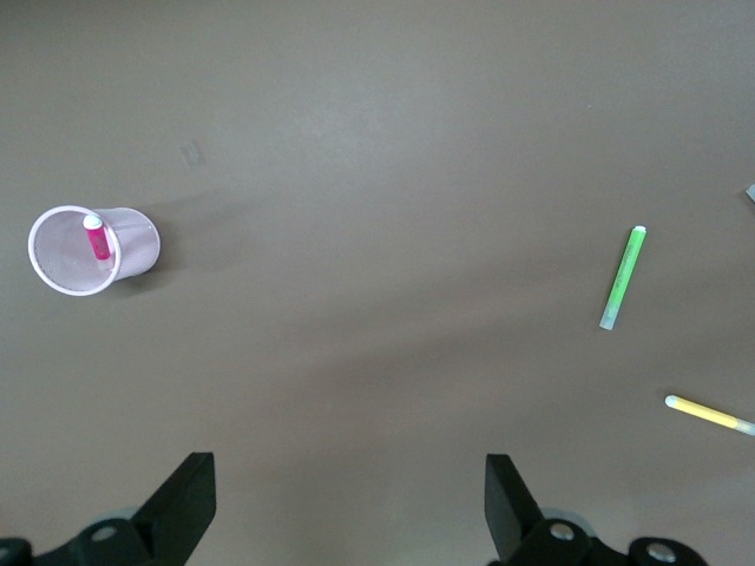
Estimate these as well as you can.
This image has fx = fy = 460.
how much left or right till im lined up with the marker -> 269 mm left
What movement along the gripper's own three axes takes its tips to the cup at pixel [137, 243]? -> 248 mm left, then 81 mm up, then 324 mm forward
How far forward, along the gripper's axis, is the marker from the tips of the jaws? -> around 295 mm
wrist view, fingers at the marker, up or down? -> up
